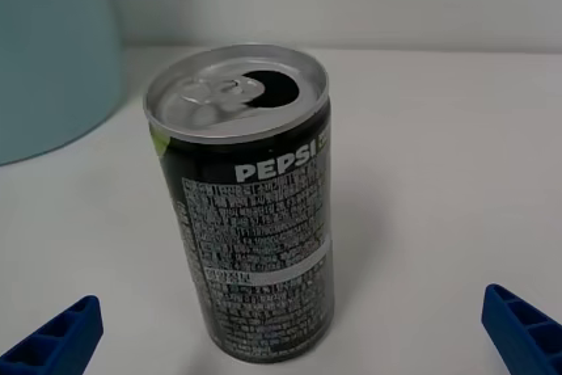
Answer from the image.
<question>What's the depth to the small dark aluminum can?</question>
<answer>approximately 139 millimetres</answer>
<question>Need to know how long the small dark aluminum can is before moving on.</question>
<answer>approximately 113 millimetres</answer>
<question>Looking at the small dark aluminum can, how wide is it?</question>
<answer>approximately 47 millimetres</answer>
